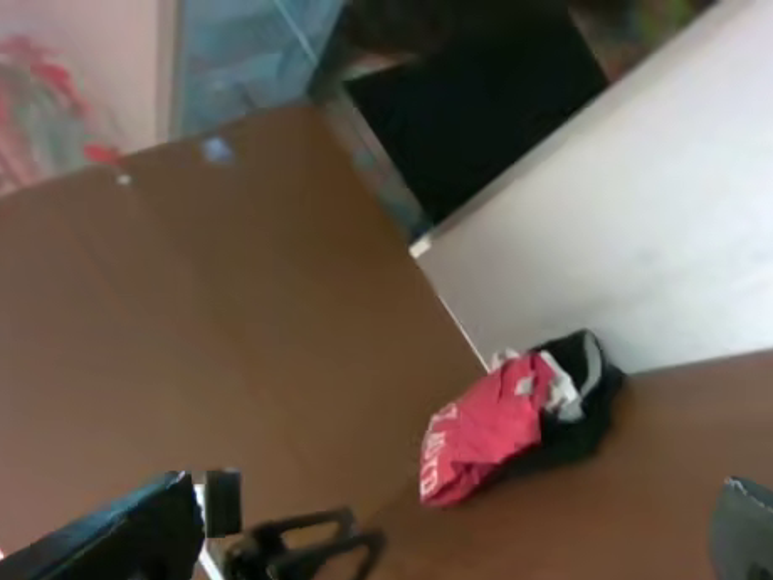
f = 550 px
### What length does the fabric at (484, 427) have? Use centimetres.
25.2

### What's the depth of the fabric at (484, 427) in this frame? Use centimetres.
77.5

